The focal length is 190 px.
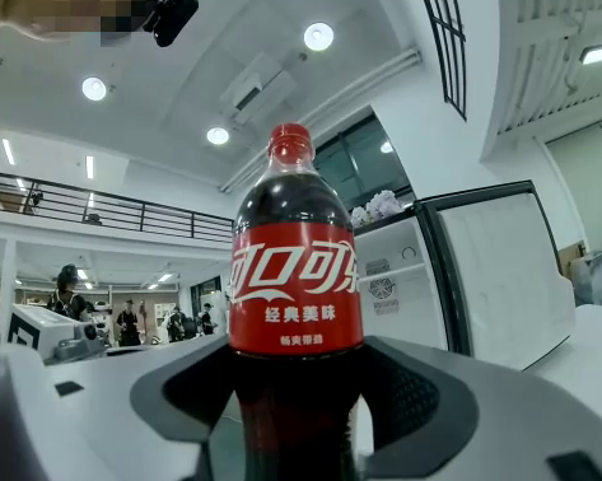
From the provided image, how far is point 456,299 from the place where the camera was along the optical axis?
312 mm

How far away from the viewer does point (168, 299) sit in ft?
19.245

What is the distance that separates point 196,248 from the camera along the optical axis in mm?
4395

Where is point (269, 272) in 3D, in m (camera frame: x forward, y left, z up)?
(0.082, 0.014, -0.014)

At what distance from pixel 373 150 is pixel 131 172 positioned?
18.163ft

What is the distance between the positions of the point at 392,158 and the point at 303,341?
399.2 cm

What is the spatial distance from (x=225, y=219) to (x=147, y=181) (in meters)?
2.320

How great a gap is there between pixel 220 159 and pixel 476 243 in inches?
231.04

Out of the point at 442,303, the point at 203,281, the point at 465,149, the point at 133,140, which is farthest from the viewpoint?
the point at 203,281

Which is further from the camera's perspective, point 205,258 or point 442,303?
point 205,258

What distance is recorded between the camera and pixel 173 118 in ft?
11.365

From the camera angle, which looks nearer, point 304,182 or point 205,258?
point 304,182

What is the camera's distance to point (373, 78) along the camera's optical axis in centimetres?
303.2

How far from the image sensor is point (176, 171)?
4.456 m

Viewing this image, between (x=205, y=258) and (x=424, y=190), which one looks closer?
(x=424, y=190)

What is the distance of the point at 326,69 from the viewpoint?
3195 mm

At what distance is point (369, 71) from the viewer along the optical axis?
2.988 meters

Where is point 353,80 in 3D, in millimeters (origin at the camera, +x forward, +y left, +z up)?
(3210, -1077, 3285)

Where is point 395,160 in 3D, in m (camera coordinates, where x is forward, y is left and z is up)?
(3.260, -1.772, 1.500)

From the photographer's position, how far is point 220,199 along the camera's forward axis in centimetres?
546.0

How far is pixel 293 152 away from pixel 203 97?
4.803 metres

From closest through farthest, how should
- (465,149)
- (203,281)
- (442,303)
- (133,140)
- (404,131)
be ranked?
(442,303), (465,149), (404,131), (133,140), (203,281)

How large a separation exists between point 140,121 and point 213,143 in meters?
1.860
